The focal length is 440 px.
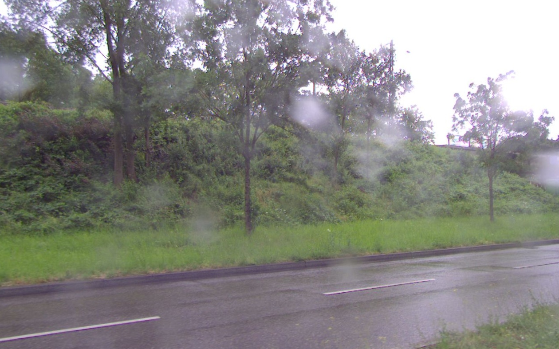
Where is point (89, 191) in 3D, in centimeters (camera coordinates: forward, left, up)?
(1686, 754, -65)

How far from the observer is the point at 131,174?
1890 cm

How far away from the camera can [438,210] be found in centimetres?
2491

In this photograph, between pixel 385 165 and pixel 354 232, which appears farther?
pixel 385 165

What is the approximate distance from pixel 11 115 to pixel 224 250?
14.8 meters

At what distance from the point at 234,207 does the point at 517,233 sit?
1119 centimetres

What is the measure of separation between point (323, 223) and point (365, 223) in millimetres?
1996

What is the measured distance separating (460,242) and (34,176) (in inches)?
631

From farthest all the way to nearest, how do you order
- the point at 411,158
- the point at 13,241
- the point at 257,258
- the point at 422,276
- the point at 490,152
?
the point at 411,158 > the point at 490,152 > the point at 13,241 > the point at 257,258 > the point at 422,276

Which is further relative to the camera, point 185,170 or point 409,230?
point 185,170

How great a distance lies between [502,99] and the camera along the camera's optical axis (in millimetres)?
21546

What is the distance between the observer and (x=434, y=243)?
14.6 metres

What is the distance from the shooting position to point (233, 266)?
397 inches

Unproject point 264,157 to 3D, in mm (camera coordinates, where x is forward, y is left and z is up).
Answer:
(24008, 853, 899)

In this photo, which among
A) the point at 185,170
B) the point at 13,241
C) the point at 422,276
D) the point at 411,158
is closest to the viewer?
the point at 422,276

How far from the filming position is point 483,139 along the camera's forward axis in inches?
1000

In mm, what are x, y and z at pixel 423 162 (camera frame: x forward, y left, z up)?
(33475, -10772, 848)

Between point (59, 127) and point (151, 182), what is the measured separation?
5.06 meters

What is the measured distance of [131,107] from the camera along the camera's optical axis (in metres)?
17.7

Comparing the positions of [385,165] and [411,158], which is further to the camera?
[411,158]

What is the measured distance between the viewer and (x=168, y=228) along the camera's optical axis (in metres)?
15.0

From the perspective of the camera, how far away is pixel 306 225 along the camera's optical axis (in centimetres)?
1649

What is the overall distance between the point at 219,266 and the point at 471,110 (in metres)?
17.6
